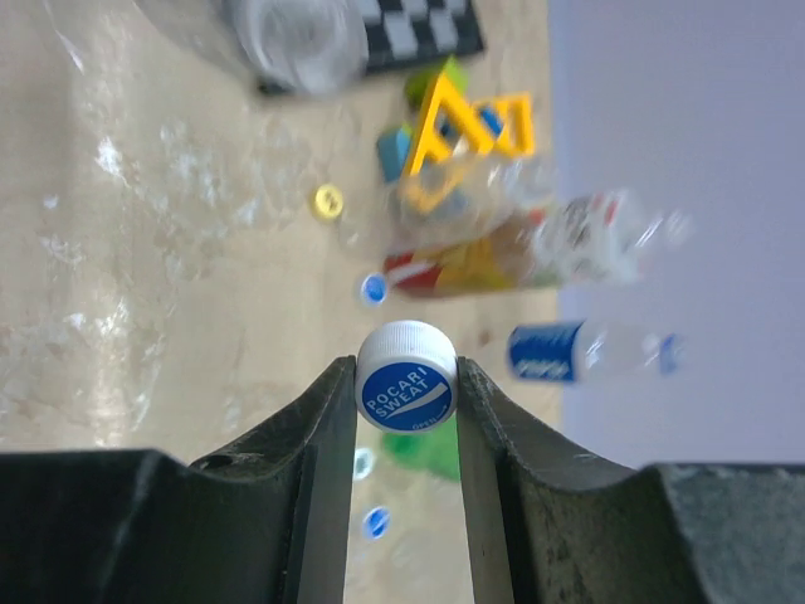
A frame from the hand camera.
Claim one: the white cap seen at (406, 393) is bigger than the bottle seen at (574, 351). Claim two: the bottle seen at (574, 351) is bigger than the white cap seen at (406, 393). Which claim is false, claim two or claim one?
claim one
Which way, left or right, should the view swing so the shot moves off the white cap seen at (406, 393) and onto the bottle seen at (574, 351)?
right
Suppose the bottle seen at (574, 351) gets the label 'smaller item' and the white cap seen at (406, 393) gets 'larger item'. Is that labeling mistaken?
yes
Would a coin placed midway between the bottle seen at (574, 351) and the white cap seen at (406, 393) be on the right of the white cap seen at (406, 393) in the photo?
yes
